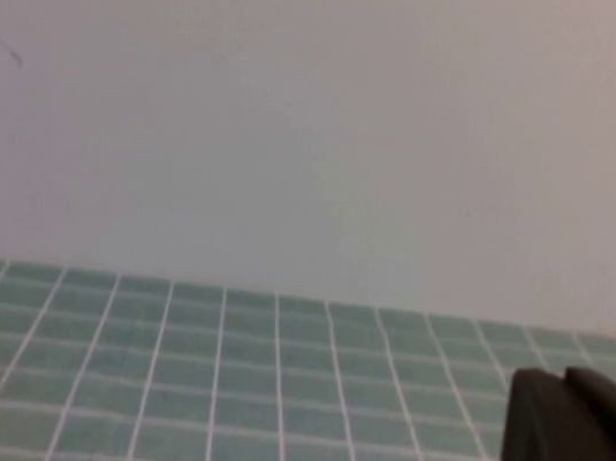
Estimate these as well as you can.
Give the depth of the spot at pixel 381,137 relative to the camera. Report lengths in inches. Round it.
The camera is 23 in from the spot at pixel 381,137.
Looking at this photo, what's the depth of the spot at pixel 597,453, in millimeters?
Estimated at 87 mm.
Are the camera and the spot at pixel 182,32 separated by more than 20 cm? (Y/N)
Y
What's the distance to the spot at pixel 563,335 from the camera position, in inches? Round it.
Close to 27 in.
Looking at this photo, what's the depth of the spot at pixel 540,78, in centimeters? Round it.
Its depth is about 56 cm.
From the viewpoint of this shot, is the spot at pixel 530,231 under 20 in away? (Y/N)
N
